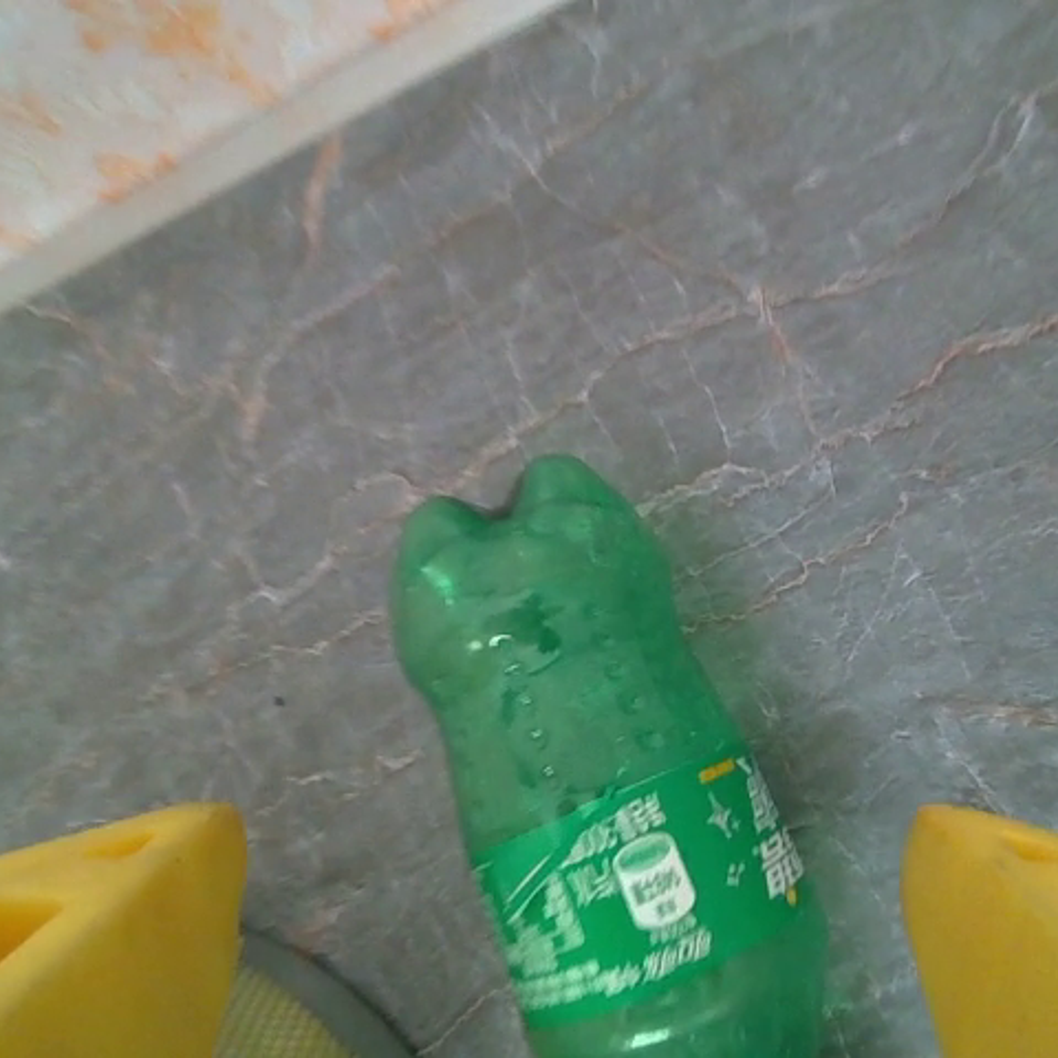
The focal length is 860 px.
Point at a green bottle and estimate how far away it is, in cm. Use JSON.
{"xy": [565, 706], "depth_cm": 15.9}
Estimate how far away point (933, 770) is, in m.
0.180
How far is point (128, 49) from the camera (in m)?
0.288
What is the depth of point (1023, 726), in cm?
17.3
